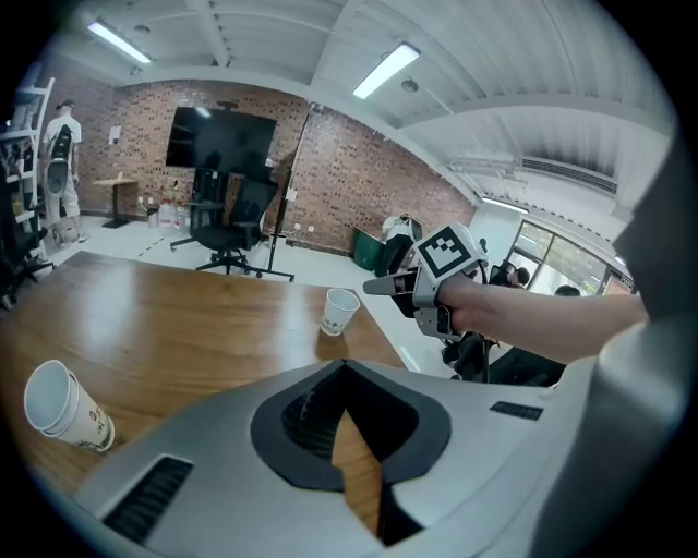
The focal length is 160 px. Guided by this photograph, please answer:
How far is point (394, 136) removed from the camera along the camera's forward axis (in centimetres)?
250.8

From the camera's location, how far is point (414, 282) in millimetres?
234

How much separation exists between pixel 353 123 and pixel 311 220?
1873 millimetres

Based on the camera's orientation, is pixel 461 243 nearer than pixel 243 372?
Yes

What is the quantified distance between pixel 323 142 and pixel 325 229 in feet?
4.95

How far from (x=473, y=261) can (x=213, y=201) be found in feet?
8.46

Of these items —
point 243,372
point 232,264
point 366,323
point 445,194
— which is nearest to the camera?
point 243,372

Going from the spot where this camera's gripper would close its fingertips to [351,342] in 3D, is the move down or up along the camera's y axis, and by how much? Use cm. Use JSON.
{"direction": "down", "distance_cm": 10.8}

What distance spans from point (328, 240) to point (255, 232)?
180.6 centimetres

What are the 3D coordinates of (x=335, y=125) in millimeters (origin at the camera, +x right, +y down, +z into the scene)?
(-160, -2431, 2158)

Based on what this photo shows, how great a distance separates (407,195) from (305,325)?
142.99 inches

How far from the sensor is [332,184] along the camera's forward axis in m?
2.64

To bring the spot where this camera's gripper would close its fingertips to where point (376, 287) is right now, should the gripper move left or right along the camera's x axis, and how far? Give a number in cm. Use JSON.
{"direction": "right", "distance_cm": 4.6}

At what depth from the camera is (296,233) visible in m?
2.85

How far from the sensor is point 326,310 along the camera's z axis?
34.5 cm

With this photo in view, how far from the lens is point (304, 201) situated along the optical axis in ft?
8.62

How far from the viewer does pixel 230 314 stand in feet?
1.01

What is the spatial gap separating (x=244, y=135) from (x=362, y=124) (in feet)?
6.57

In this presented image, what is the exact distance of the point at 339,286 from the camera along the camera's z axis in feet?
7.12

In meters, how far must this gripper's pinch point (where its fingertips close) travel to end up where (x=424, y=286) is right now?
0.14

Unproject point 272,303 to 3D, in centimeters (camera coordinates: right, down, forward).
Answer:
(-18.3, 7.5, 38.9)

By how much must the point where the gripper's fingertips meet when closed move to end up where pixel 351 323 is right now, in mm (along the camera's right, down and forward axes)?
(9, 79, 319)

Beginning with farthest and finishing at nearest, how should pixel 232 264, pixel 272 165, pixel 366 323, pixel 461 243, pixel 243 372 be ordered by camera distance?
pixel 272 165
pixel 232 264
pixel 366 323
pixel 243 372
pixel 461 243

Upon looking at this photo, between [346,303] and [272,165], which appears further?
[272,165]

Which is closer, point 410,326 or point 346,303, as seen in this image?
point 346,303

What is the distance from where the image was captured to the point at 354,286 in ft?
7.61

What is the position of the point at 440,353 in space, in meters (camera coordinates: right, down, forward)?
(1.014, 0.858, 1.517)
